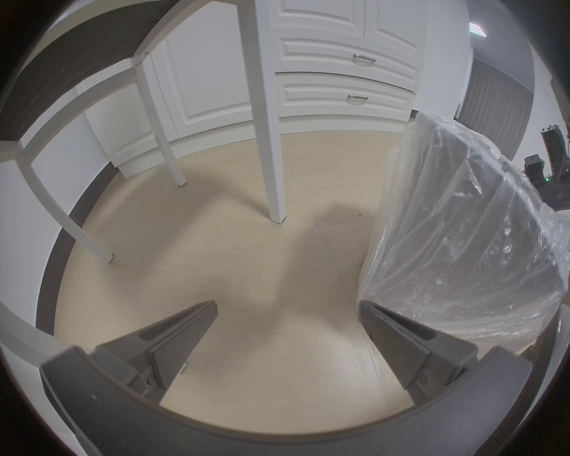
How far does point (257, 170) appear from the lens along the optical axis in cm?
45.5

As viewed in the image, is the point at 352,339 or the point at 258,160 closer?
the point at 352,339

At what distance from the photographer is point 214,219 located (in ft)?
1.12

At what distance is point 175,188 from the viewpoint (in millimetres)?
434

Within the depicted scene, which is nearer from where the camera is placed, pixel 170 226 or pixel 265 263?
pixel 265 263

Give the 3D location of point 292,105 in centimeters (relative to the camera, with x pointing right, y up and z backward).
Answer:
(3.2, 51.1, -53.0)

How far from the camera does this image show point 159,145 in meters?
0.32

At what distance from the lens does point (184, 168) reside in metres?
0.51

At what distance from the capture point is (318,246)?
11.24 inches

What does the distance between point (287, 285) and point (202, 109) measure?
2.214 ft

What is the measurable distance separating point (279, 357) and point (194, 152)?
0.78 meters

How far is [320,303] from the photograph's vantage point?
8.79 inches

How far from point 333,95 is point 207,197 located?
65.6 centimetres

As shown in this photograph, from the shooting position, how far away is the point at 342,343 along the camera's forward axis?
7.24 inches

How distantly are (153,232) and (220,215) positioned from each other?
0.20 meters

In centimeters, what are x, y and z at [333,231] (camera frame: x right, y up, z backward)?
(9.8, -0.5, -30.4)

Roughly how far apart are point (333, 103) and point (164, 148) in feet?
2.22

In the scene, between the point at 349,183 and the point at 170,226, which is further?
the point at 349,183

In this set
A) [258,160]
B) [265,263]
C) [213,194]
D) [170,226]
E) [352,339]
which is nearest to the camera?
[352,339]

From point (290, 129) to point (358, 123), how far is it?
356 millimetres

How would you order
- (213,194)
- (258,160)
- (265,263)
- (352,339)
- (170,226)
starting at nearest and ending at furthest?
1. (352,339)
2. (265,263)
3. (170,226)
4. (213,194)
5. (258,160)

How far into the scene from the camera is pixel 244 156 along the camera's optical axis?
1.699ft

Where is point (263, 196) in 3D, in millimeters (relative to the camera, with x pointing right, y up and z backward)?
(-54, 82, -379)
